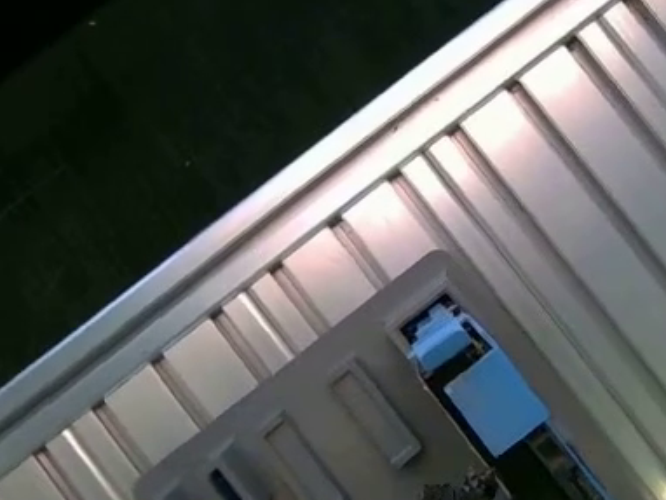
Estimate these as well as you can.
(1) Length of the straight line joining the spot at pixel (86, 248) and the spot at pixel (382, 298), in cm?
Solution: 98.0
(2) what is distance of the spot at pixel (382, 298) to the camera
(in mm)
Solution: 356
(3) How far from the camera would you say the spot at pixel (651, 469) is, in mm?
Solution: 347
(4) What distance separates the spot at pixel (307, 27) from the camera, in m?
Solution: 1.186
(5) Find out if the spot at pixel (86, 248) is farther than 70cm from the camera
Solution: yep
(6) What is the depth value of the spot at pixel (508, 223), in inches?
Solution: 14.1
